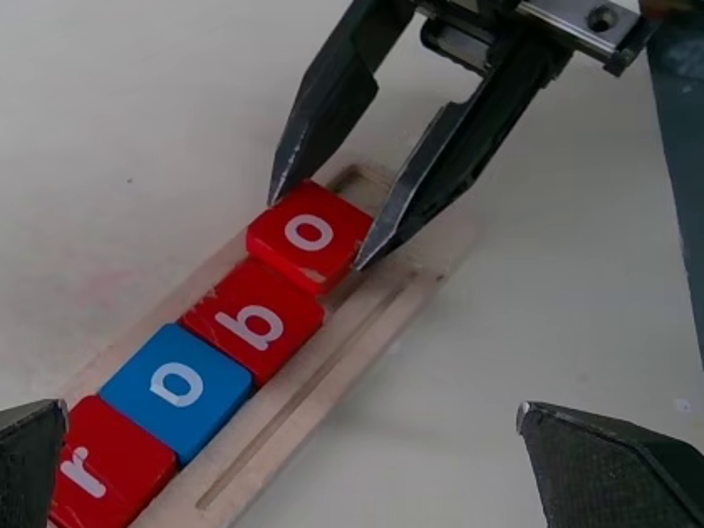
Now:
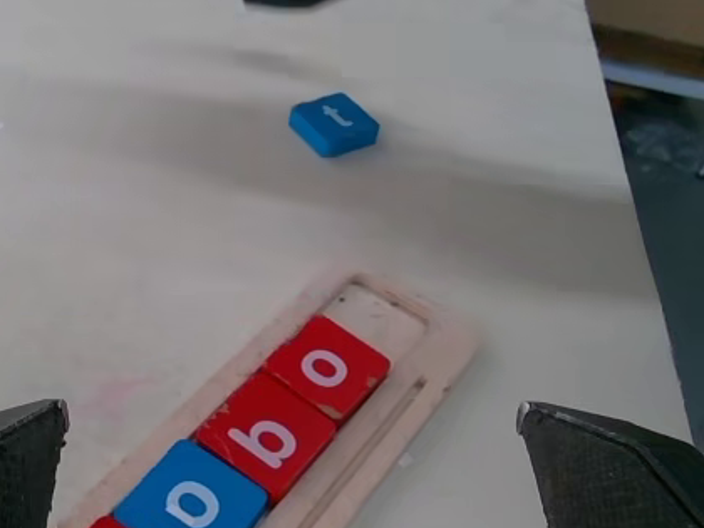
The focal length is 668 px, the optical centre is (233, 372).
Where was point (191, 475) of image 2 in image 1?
[177, 356]
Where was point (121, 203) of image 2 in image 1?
[113, 97]
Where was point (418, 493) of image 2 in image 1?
[407, 379]
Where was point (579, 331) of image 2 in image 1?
[583, 222]
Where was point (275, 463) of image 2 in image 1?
[262, 345]
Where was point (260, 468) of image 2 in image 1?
[246, 350]
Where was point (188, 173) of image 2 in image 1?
[182, 67]
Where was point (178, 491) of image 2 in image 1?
[163, 372]
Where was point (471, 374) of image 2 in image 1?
[468, 265]
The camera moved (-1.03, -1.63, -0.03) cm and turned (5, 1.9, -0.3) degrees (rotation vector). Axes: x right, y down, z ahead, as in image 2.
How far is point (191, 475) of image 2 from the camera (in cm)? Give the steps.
Same point in image 1: (177, 356)
Lens distortion: small
With the camera's turn undone = (177, 356) rotated by (-5, -1.9, 0.3) degrees = (154, 414)
Parallax in y = 414 - 475 = -61 px
Pixels from centre = 414 - 372 = 42 px
Depth = (focal length * move down - pixels from centre * move ahead) / parallax = (668 * (-1.63) - 42 * (-0.03)) / (-61) = (-1088.84 - (-1.26)) / (-61) = -1087.58 / (-61) = 17.8 cm
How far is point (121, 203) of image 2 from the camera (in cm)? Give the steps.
Same point in image 1: (113, 97)
Lens distortion: small
With the camera's turn undone = (113, 97) rotated by (-5, -1.9, 0.3) degrees = (95, 161)
Parallax in y = 161 - 203 = -42 px
Pixels from centre = 161 - 372 = -211 px
Depth = (focal length * move down - pixels from centre * move ahead) / parallax = (668 * (-1.63) - (-211) * (-0.03)) / (-42) = (-1088.84 - 6.33) / (-42) = -1095.17 / (-42) = 26.1 cm
